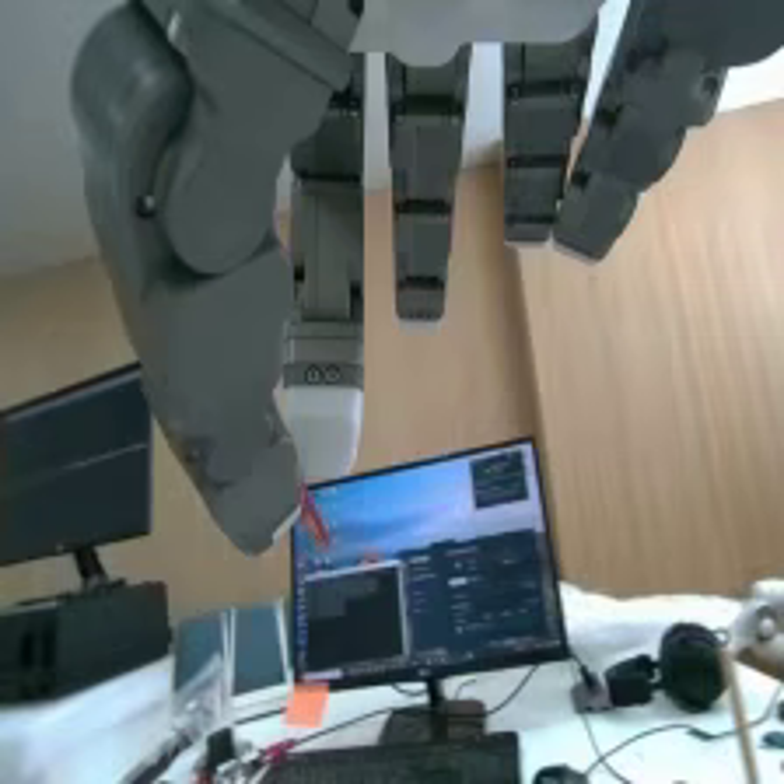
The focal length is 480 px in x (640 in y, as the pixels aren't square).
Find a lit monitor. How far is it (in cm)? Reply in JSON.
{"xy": [428, 568], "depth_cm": 97.1}
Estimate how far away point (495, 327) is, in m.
2.811
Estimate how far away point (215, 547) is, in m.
2.753
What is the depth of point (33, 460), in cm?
125.8
